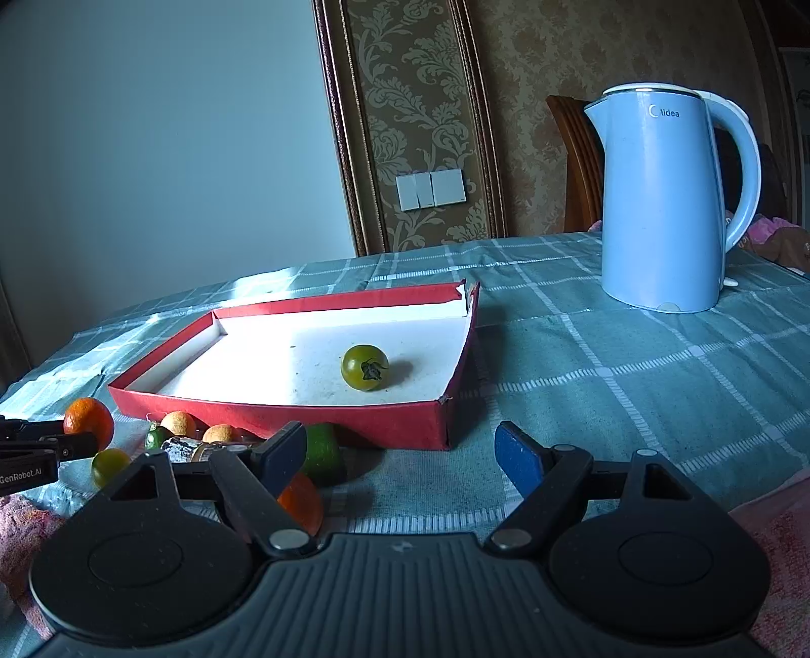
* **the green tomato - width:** 3.4 centimetres
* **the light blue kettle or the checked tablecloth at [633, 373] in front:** the checked tablecloth
